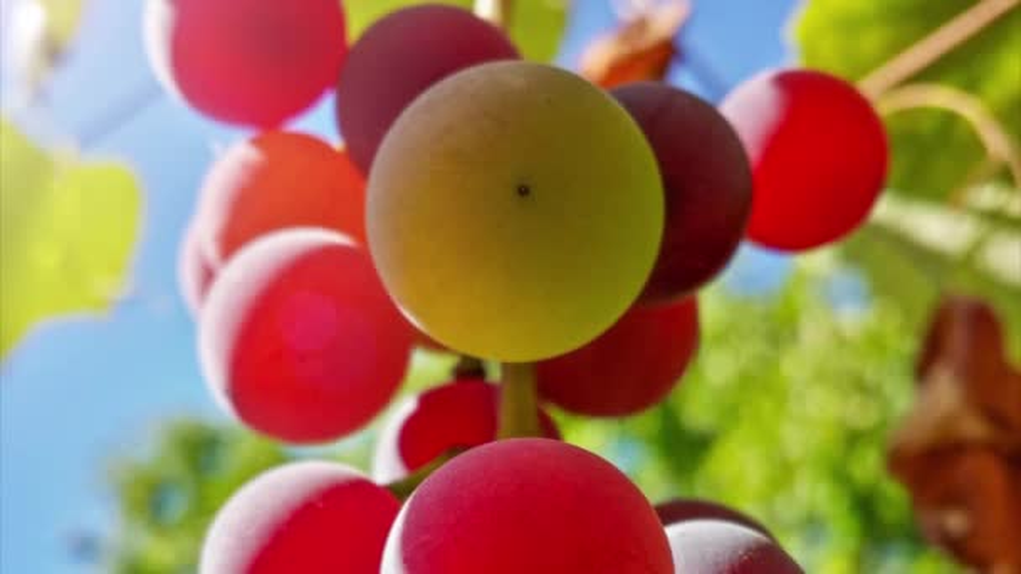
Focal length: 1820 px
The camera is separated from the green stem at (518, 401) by 12.5 cm.
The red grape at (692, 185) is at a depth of 13.6 cm.
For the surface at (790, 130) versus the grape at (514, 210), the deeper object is the surface at (790, 130).
